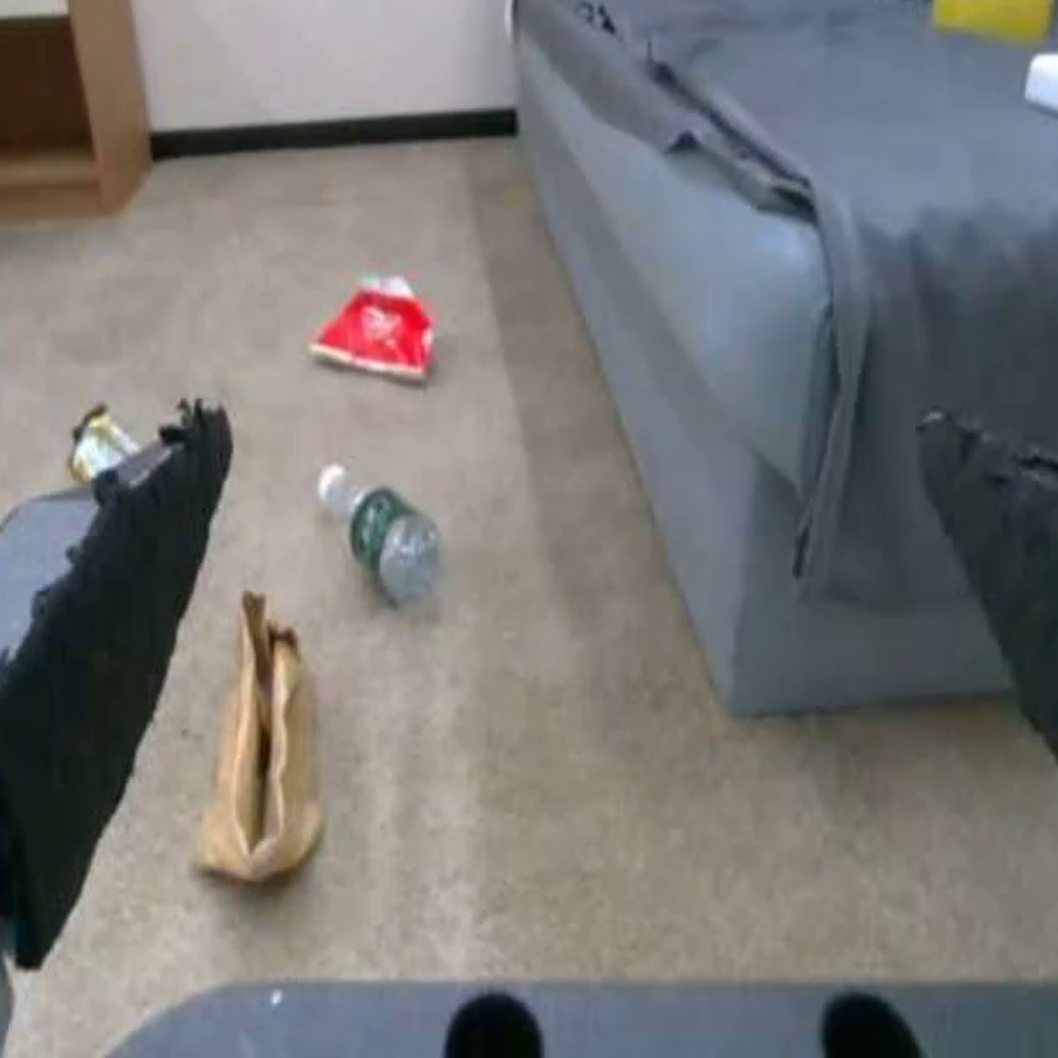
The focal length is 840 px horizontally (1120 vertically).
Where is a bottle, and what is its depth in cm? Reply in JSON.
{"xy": [392, 536], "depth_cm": 71.4}
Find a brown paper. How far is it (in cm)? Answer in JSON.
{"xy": [260, 832], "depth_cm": 53.6}
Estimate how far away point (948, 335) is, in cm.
46.2
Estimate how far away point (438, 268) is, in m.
1.334
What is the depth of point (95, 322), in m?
1.196
